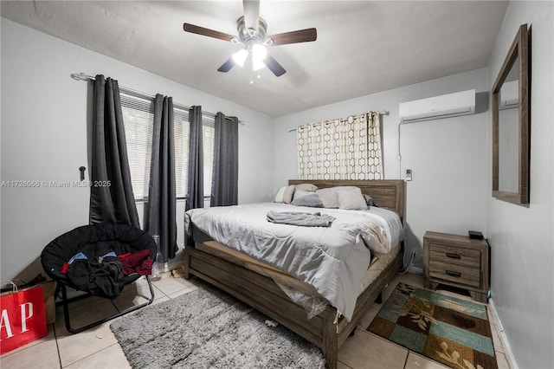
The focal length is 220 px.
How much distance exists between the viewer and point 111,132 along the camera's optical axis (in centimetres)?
225

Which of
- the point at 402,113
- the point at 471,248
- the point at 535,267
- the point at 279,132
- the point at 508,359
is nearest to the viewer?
the point at 535,267

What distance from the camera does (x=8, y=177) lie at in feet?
6.01

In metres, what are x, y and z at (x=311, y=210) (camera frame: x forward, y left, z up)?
(2.64, -0.41, -0.32)

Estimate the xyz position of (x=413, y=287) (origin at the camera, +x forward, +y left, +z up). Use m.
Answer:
(2.44, -1.51, -1.14)

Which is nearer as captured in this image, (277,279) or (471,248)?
(277,279)

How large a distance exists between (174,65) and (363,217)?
8.62ft

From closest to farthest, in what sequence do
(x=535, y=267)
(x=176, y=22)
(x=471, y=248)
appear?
(x=535, y=267) < (x=176, y=22) < (x=471, y=248)

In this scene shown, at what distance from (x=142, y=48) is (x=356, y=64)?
223 centimetres

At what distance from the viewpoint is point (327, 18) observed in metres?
1.76

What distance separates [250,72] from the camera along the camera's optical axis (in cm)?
262

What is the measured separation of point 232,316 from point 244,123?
2965 mm

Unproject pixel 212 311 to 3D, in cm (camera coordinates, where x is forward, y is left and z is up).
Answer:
(191, 56, -110)

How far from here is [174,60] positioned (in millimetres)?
2391

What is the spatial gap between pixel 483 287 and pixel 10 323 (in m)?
3.87

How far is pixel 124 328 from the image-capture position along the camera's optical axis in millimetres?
1679

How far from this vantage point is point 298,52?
2195mm

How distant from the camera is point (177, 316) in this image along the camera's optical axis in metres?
1.84

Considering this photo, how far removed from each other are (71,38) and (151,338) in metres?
2.72

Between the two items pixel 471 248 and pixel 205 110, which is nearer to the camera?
pixel 471 248

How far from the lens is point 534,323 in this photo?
41.7 inches

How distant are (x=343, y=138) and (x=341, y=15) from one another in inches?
74.2
